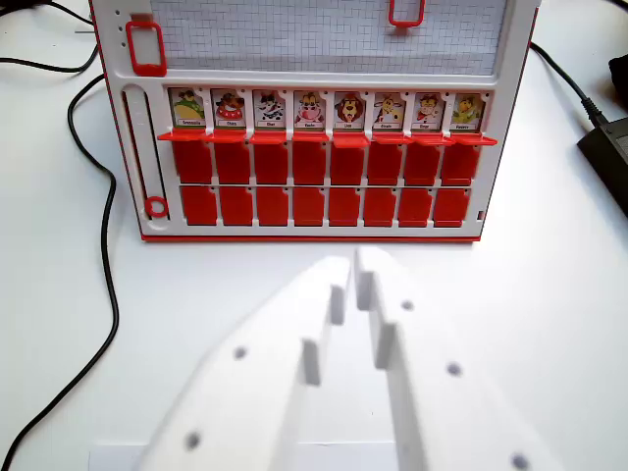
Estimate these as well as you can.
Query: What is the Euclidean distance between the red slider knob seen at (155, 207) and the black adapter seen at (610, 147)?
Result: 44.3 centimeters
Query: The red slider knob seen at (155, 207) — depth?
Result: 29.6 centimeters
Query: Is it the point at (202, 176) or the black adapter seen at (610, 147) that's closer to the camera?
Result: The point at (202, 176)
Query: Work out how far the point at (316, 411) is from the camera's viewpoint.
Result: 27.3 centimeters
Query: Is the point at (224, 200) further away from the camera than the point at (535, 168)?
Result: No
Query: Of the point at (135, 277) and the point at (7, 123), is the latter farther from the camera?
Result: Yes
